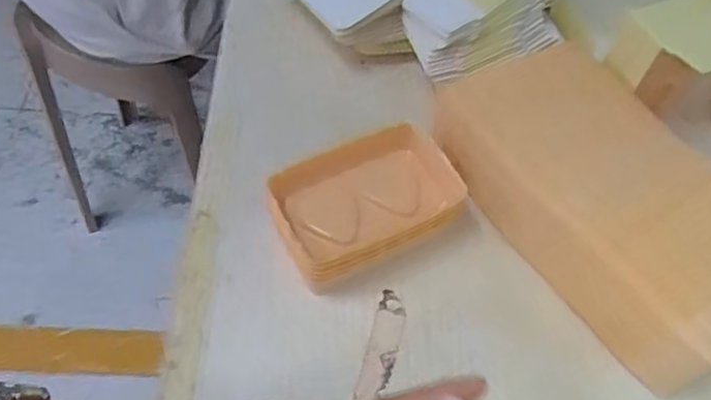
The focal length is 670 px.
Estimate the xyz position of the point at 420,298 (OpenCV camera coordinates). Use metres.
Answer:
(0.037, 0.056, 0.383)

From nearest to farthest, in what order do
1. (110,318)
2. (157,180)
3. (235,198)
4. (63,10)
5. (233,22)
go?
(235,198)
(233,22)
(63,10)
(110,318)
(157,180)

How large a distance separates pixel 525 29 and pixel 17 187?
3.726 ft

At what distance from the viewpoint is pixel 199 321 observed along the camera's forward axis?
36.7 centimetres

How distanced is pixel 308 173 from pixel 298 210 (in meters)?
0.023

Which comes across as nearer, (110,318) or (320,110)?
(320,110)

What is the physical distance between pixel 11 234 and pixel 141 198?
234mm

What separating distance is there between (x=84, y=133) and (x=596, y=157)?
3.902 feet

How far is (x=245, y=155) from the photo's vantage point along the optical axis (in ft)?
1.425

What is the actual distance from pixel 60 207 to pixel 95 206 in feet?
0.205

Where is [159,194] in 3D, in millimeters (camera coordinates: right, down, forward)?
(-366, -10, 1265)

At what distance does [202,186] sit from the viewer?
0.420 metres

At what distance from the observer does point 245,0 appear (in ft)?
1.661

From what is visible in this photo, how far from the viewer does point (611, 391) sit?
1.152 ft

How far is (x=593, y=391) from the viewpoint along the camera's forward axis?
1.158 feet

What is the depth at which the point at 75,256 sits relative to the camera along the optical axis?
1.200m

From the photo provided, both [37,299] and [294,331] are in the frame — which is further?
[37,299]

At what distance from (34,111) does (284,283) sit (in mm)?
1181

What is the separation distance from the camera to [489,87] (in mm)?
383

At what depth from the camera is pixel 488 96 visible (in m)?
0.381

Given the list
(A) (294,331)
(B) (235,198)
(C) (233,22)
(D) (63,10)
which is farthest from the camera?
(D) (63,10)

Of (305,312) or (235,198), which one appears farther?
(235,198)

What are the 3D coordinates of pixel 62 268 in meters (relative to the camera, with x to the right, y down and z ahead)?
(-0.514, 0.120, 1.188)
